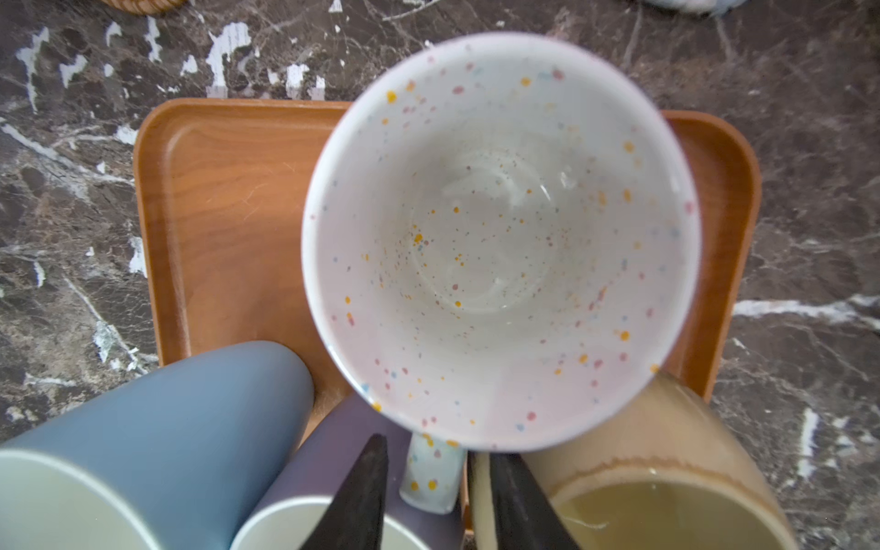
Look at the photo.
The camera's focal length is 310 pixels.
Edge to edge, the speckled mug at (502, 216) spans 3 in.
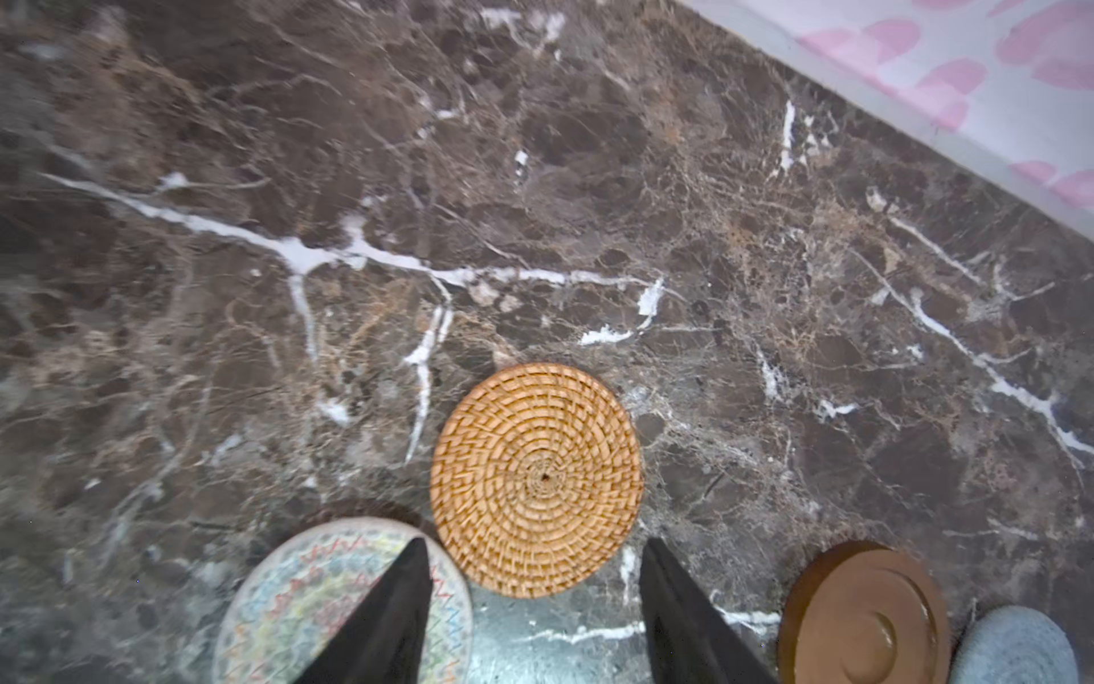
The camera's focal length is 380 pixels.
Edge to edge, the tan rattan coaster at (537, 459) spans 4 in.
